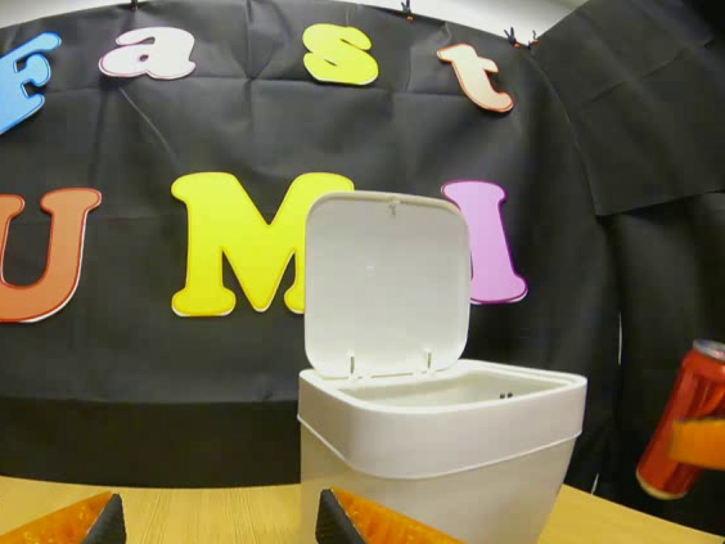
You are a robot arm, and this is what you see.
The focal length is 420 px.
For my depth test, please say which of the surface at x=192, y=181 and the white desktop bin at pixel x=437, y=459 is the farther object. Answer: The surface at x=192, y=181
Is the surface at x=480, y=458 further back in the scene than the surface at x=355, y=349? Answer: No
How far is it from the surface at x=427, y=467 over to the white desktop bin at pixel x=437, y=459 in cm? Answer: ~0.7 cm
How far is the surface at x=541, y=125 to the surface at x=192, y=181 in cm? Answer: ~87.6 cm
